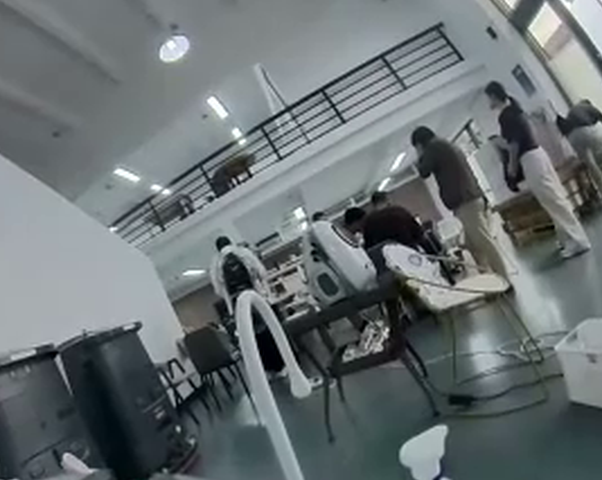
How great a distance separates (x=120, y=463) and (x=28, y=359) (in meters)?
0.89

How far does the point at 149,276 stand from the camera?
13.186ft

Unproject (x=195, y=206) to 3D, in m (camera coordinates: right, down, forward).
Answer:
(-2.051, -0.730, 6.786)

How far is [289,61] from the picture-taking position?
6.74 metres

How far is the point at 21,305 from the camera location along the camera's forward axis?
171.1 cm

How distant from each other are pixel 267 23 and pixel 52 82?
13.483ft

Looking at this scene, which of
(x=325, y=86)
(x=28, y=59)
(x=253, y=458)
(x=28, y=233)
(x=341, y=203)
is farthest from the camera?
(x=341, y=203)

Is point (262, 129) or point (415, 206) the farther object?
point (415, 206)

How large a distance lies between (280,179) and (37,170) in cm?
502.3

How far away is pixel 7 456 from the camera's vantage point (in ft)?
2.39

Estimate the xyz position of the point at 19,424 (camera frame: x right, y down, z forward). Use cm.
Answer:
(-99.2, 68.5, 83.5)

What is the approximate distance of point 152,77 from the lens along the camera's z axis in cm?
627.4

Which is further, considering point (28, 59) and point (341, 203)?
point (341, 203)

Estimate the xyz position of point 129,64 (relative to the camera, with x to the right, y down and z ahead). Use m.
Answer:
(-2.847, -3.482, 5.756)

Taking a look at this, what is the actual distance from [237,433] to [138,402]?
33.87 inches

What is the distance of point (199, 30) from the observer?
601.3 cm

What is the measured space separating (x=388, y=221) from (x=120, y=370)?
2.59 m

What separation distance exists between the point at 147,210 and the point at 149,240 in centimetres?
69.6

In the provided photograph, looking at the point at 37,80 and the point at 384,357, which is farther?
the point at 37,80

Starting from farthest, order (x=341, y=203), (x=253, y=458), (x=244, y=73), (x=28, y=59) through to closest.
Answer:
(x=341, y=203) > (x=244, y=73) > (x=28, y=59) > (x=253, y=458)

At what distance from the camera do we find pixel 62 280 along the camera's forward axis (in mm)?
2312

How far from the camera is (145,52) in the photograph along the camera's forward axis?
18.944 ft

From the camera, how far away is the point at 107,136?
21.414 feet
